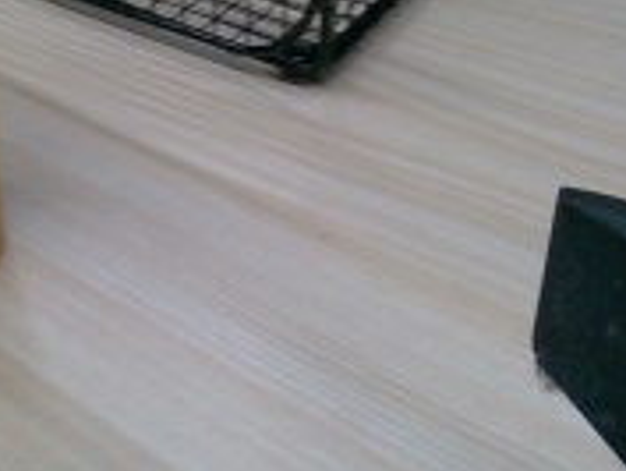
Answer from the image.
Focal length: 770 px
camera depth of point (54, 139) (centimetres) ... 23.3
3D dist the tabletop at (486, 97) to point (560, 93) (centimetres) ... 2.5
